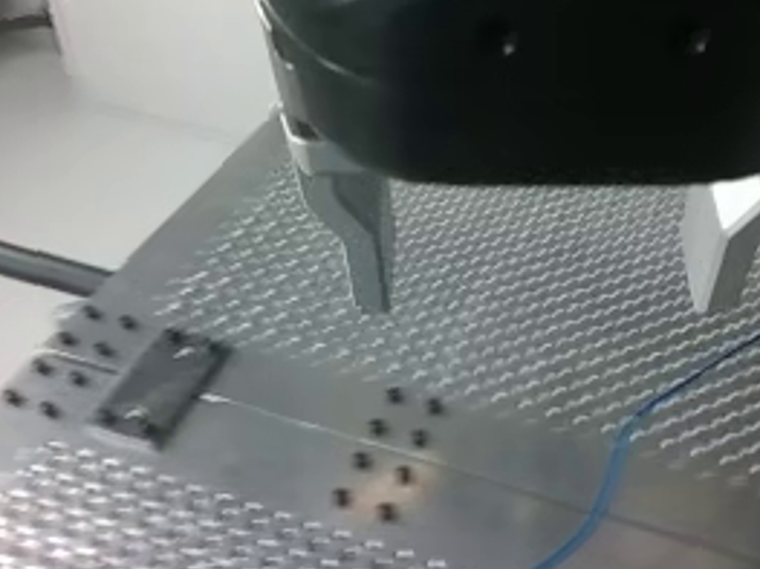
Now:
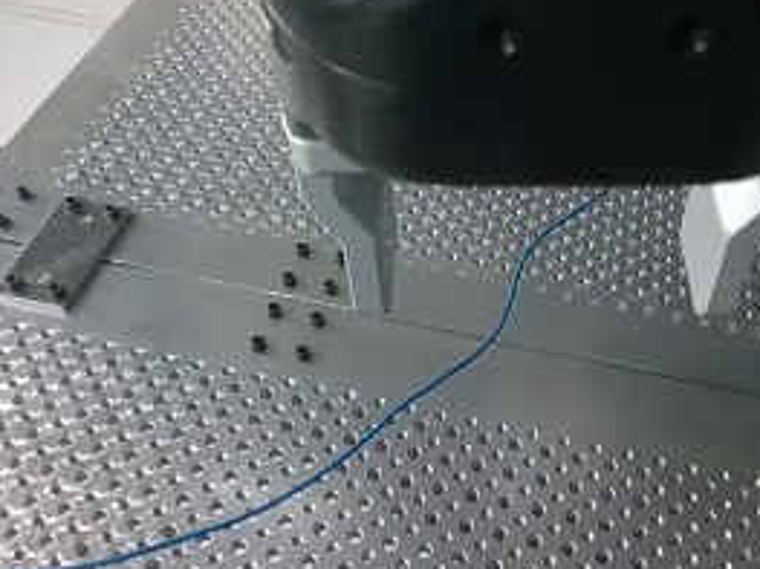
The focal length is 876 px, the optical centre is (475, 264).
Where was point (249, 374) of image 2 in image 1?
[329, 531]
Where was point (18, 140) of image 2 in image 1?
[128, 267]
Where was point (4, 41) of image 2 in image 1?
[139, 153]
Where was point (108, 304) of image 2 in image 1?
[196, 443]
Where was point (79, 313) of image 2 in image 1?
[168, 451]
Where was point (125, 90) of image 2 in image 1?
[234, 222]
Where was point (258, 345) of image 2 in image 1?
[341, 498]
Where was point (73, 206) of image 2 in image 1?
[173, 337]
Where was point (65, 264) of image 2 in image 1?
[158, 397]
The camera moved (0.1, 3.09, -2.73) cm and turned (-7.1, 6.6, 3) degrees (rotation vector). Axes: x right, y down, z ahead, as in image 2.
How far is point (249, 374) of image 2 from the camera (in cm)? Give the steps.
Same point in image 1: (329, 531)
Lens distortion: small
With the camera's turn undone = (329, 531) rotated by (7.1, -6.6, -3) degrees = (240, 431)
Shift in y = 431 - 374 = 57 px
Pixels from centre = 431 - 264 = 167 px
Depth = (focal length · move down - pixels from centre · move ahead) / shift = (876 · 3.09 - 167 · (-2.73)) / 57 = (2706.84 - (-455.91)) / 57 = 3162.75 / 57 = 55.5 cm
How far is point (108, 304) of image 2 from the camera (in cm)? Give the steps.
Same point in image 1: (196, 443)
Lens distortion: small
With the camera's turn undone = (196, 443) rotated by (7.1, -6.6, -3) degrees = (94, 355)
Shift in y = 355 - 304 = 51 px
Pixels from centre = 355 - 264 = 91 px
Depth = (focal length · move down - pixels from centre · move ahead) / shift = (876 · 3.09 - 91 · (-2.73)) / 51 = (2706.84 - (-248.43)) / 51 = 2955.27 / 51 = 57.9 cm
